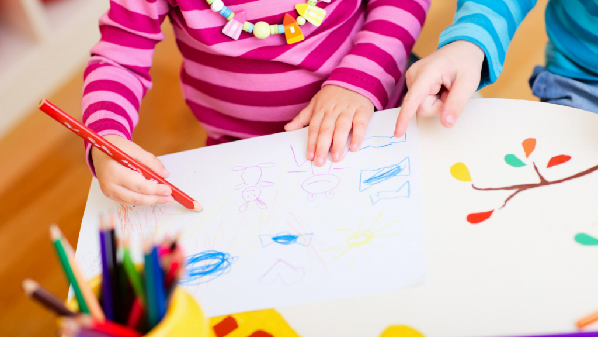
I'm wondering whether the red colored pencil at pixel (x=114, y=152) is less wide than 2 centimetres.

Yes

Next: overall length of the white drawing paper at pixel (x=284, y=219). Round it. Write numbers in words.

Thirty-one centimetres

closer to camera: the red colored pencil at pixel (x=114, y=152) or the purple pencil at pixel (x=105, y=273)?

The purple pencil

